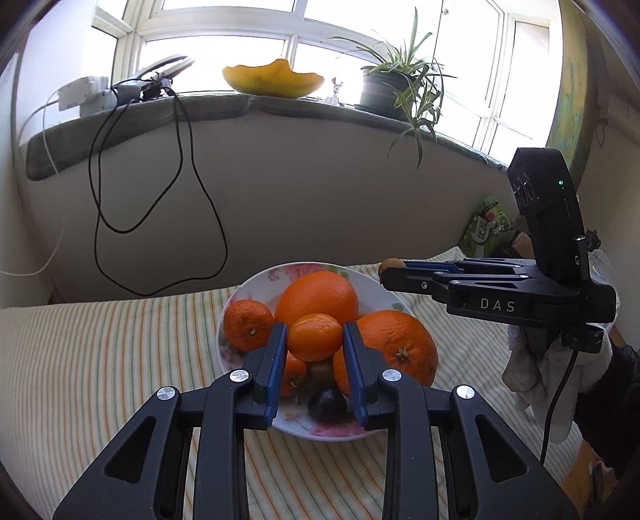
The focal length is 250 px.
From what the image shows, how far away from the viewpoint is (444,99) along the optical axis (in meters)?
1.173

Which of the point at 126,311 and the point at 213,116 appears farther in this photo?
the point at 213,116

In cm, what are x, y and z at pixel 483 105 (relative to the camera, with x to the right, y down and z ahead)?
(128.9, -123.3, 125.6)

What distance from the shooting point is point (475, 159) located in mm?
538

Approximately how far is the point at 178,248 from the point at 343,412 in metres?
0.388

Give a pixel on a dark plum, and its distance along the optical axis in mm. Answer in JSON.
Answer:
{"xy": [326, 404], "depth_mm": 142}

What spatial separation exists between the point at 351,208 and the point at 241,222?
223mm

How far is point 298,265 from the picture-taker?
254 mm

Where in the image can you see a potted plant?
(396, 88)

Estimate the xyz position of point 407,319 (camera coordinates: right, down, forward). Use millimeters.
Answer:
(61, 36, 153)

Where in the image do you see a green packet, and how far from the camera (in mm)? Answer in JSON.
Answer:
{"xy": [484, 228], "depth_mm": 659}

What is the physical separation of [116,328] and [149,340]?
4.3 cm

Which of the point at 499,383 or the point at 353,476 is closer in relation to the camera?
the point at 353,476

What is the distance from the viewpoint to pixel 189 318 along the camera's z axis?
0.700ft

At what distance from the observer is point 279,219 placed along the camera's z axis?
1.478 feet

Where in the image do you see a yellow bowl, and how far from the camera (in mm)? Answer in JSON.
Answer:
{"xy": [274, 78], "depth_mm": 286}

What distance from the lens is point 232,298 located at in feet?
0.666

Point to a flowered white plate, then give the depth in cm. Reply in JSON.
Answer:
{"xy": [256, 282], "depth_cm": 22.7}

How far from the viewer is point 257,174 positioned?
378mm

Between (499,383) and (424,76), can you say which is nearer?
(499,383)

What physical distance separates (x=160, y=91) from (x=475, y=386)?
596 millimetres

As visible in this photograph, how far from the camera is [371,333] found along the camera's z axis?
14.5 cm

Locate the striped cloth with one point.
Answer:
[100,360]
